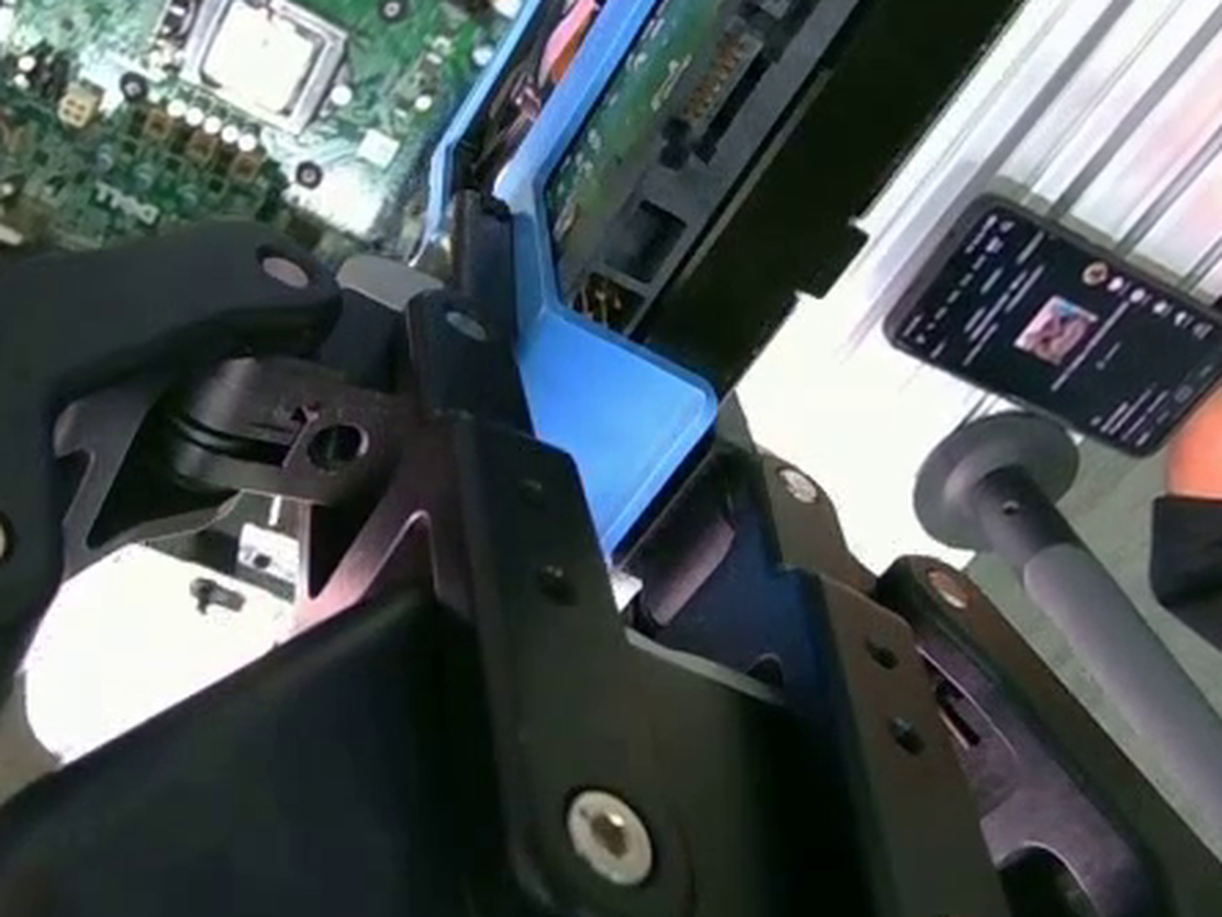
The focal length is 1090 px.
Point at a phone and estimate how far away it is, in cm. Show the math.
Position in the image: (1020, 306)
Opposite edges: (1028, 407), (1108, 254)
Size in the image = √((1108 − 1028)² + (407 − 254)²) = 173 px
Actual size ≈ 7.9 cm
Distance = focal length × actual size ÷ size in the image = 1090 × 7.9 ÷ 173 = 49.8 cm
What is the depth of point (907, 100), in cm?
12.0
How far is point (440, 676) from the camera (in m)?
0.08
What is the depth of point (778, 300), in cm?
13.2
